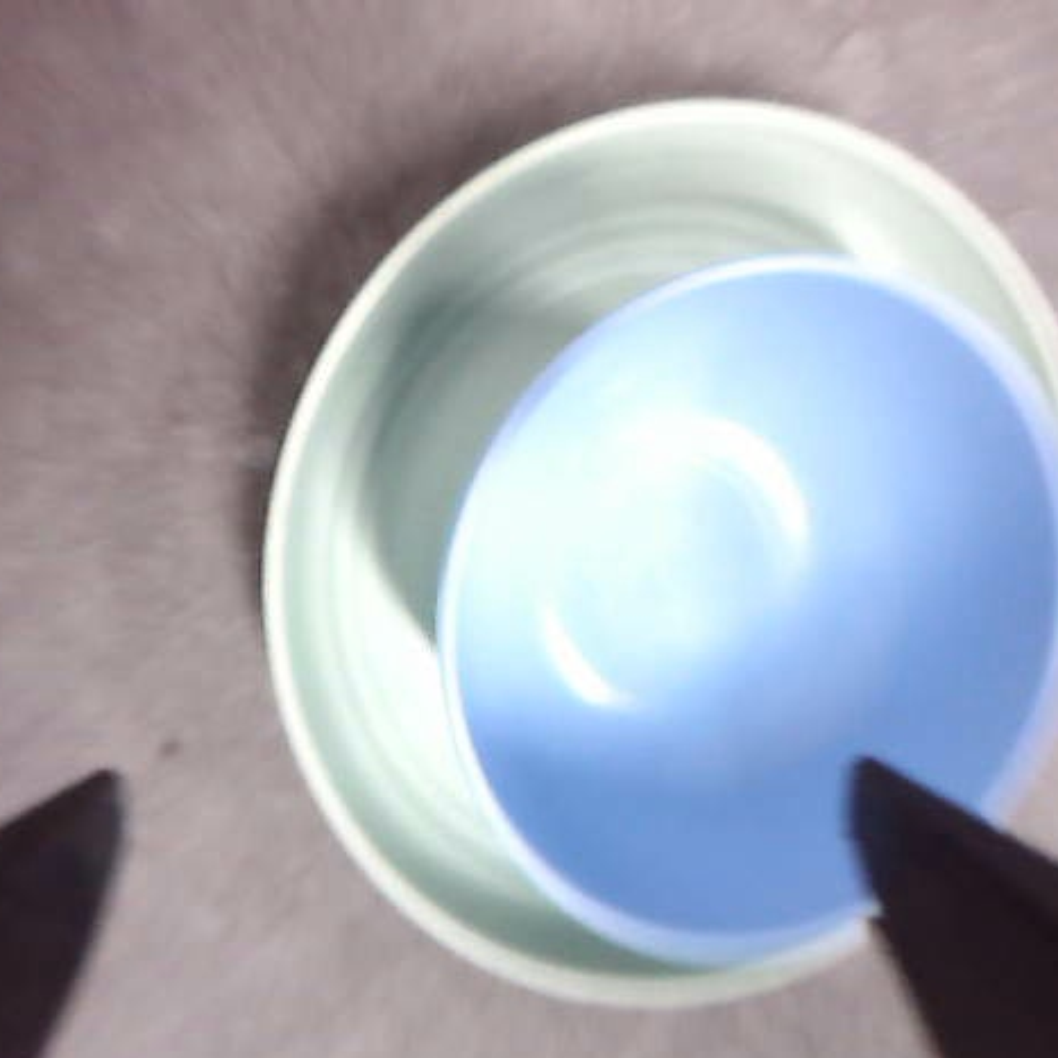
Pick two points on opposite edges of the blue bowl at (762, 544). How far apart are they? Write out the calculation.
Physical span ≈ 14.2 cm
Edge pixels: (489, 810), (1032, 378)
Apparent span = sqrt((1032 - 489)^2 + (810 - 378)^2) = 694 px
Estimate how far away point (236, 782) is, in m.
0.235
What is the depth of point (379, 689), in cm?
23.0
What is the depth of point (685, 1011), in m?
0.276
